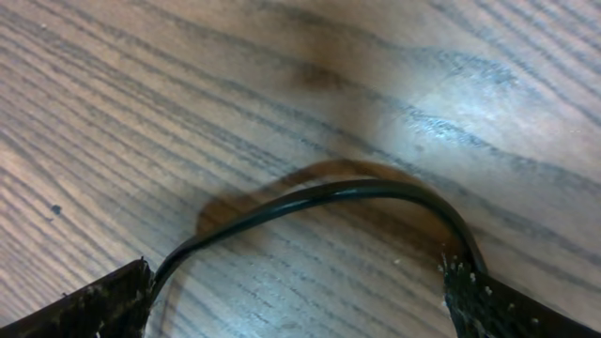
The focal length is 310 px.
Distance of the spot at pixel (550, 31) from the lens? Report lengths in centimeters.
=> I'd say 8.4 centimeters.
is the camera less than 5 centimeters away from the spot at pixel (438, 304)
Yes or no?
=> no
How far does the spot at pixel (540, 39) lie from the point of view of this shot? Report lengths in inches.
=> 3.3 inches or so.
